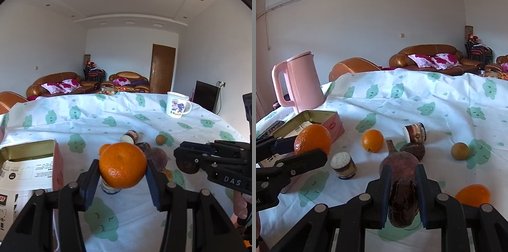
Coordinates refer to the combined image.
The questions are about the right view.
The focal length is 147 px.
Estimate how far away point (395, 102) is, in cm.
40.5
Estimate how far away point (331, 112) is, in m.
0.297
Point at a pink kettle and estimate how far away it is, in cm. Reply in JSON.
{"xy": [299, 81], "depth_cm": 40.3}
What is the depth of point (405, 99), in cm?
41.7
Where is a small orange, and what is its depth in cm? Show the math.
Location: (373, 141)
Edges: (371, 152), (374, 129)
Size in pixels = sqrt((374 - 371)^2 + (152 - 129)^2) = 23 px
Real size ≈ 3.8 cm
Depth = focal length * real size / size in pixels = 147 * 3.8 / 23 = 24.3 cm
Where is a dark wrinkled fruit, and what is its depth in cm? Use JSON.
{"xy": [403, 205], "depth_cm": 9.3}
